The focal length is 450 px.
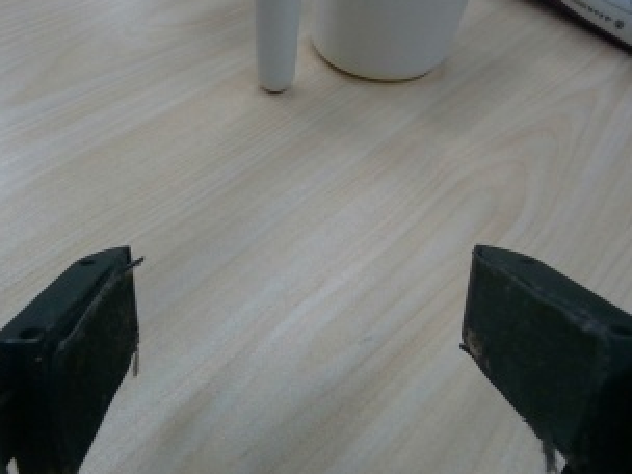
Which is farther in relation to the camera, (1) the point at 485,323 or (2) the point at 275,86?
(2) the point at 275,86

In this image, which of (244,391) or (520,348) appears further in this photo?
(244,391)

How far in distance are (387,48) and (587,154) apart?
97mm

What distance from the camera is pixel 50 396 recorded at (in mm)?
58

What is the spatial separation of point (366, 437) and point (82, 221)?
0.120m

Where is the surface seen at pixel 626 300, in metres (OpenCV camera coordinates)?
(0.102, 0.021, 0.160)

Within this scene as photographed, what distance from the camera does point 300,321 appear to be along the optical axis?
0.468ft

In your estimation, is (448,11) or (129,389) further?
(448,11)

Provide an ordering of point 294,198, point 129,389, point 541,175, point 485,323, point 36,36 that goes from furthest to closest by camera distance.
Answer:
point 36,36, point 541,175, point 294,198, point 129,389, point 485,323

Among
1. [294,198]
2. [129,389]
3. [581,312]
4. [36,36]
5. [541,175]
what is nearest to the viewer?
[581,312]

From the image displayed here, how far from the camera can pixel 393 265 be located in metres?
0.160

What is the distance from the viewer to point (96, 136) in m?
0.183

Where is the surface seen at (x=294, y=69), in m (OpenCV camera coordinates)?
(-0.011, -0.076, 0.205)

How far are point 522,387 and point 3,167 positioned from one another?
18.9 cm

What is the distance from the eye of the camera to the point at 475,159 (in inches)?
7.80

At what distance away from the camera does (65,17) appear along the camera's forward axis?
0.238 meters

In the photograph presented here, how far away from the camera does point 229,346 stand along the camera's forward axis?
13.4 cm

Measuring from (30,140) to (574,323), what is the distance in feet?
0.652

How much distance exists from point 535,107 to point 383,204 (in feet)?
0.340

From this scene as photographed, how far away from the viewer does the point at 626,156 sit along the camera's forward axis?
20.8 cm

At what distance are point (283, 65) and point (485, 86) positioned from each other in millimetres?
102

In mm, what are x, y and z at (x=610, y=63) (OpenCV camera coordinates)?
(153, -91, 255)

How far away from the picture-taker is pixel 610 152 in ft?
0.686
